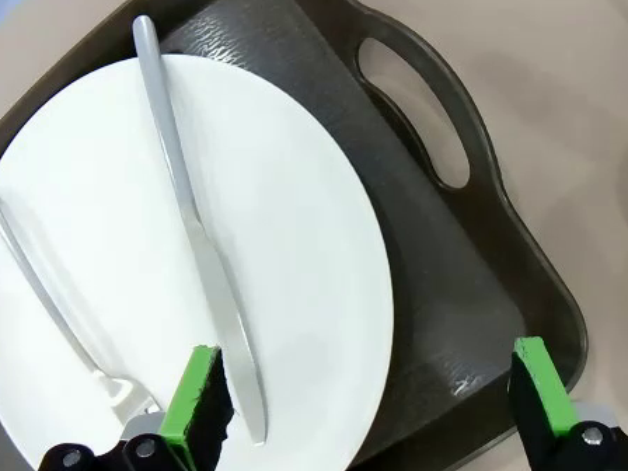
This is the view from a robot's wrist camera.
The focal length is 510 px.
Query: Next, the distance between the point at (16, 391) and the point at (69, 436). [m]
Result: 0.044 m.
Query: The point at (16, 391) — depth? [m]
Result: 0.260 m.
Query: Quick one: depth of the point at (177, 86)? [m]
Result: 0.243 m.
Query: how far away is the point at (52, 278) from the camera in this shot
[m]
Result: 0.260 m.
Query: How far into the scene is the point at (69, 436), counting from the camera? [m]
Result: 0.254 m.
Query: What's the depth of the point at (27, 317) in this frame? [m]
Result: 0.262 m.
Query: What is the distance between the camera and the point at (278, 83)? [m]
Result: 0.255 m.
